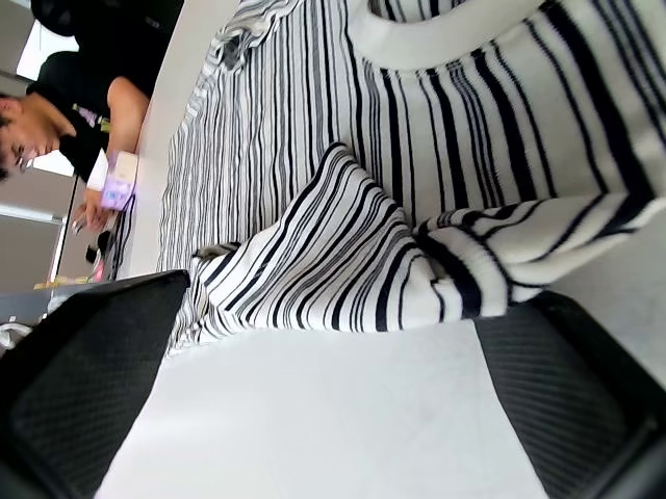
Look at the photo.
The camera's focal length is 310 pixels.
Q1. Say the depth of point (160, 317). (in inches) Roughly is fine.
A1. It's roughly 3 in from the lens.

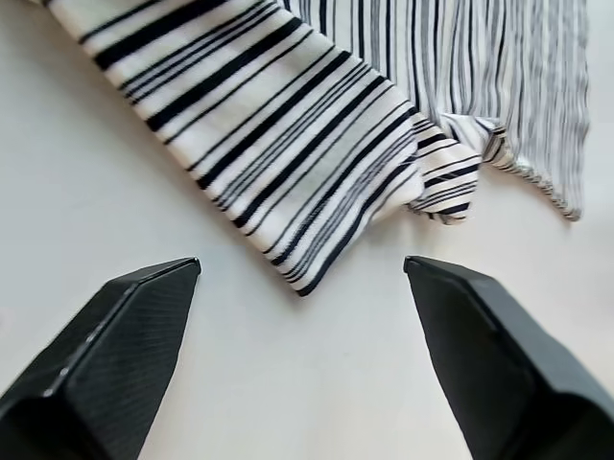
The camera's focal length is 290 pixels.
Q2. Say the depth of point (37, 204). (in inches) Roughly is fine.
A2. It's roughly 3 in from the lens.

